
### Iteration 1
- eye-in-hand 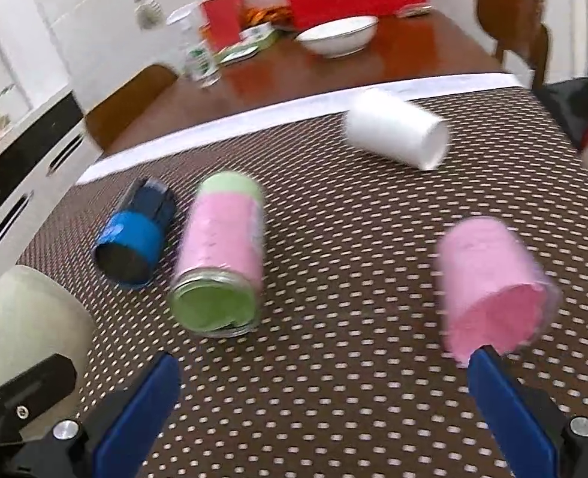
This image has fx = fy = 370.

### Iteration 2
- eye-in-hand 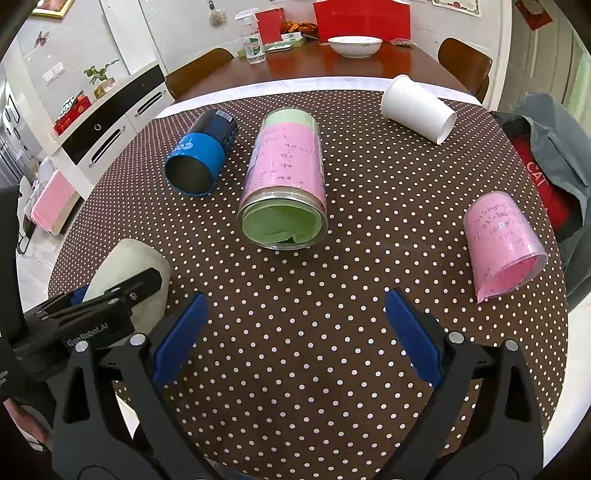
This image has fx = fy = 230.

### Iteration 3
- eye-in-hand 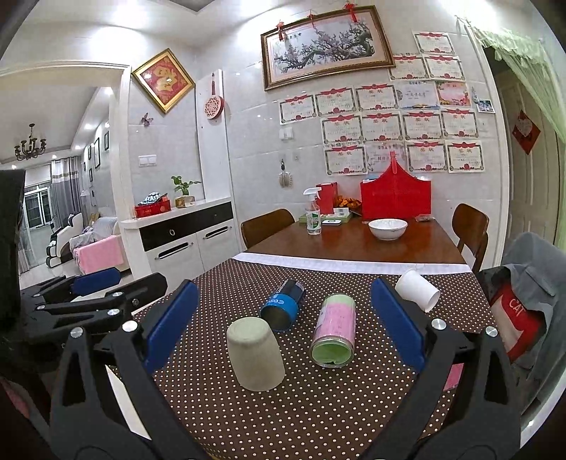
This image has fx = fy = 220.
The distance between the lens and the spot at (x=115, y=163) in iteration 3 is 50.5 inches.
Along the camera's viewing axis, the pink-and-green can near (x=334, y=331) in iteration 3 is 11.4 inches out.
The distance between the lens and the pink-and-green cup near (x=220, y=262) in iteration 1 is 9.6 inches.
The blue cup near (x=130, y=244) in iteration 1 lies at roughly 12.6 inches from the camera.
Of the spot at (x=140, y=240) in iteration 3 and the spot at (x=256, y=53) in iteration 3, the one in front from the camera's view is the spot at (x=140, y=240) in iteration 3.
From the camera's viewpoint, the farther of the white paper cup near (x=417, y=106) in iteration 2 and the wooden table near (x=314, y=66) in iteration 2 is the wooden table.
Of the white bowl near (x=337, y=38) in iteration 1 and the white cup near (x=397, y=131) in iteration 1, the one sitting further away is the white bowl.
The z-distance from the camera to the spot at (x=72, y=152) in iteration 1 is 55.9 inches.
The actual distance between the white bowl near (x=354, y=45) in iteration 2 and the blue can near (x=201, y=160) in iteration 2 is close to 22.6 inches.
